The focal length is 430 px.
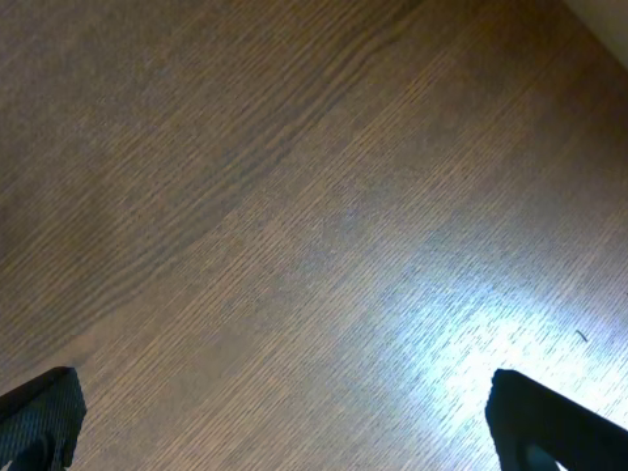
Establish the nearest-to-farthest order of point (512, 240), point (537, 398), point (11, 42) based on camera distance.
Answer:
point (537, 398) < point (11, 42) < point (512, 240)

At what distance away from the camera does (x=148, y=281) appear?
0.236 m

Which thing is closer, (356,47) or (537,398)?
(537,398)

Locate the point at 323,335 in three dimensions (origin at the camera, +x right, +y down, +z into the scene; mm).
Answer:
(5, 60, 254)

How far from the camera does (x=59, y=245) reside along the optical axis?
0.745 ft

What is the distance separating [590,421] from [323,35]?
0.248 meters

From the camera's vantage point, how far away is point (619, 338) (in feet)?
0.962

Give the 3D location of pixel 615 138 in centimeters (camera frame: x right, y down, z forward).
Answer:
(20.2, -6.6, 30.0)

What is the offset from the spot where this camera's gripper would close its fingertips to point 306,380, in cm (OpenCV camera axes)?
(0.3, 5.1, 15.6)

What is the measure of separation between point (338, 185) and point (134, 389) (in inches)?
6.59

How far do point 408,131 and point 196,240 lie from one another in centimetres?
14.7

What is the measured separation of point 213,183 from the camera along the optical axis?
0.245 meters

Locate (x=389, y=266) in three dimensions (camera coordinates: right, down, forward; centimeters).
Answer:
(4.5, 1.9, 26.4)

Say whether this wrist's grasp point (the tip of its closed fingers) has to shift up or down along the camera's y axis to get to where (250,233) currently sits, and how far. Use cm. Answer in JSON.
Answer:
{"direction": "up", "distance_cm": 3.6}

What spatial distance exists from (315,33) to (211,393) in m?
0.225

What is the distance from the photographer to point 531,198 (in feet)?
0.936

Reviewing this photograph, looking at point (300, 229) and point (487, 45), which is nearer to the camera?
point (300, 229)

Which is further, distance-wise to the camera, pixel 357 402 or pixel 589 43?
pixel 589 43

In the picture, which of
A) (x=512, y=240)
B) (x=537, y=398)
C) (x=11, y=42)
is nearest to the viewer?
(x=537, y=398)

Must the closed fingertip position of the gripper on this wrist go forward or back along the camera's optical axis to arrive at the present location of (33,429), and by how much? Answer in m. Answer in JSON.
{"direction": "back", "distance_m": 0.021}

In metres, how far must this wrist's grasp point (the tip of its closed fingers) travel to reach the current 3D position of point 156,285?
0.164

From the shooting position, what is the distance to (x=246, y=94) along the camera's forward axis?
25.1 cm

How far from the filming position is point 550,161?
0.950 ft

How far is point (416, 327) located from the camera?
0.872ft

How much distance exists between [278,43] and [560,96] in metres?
0.190

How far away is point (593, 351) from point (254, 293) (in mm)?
224

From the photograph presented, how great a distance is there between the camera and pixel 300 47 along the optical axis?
259 mm
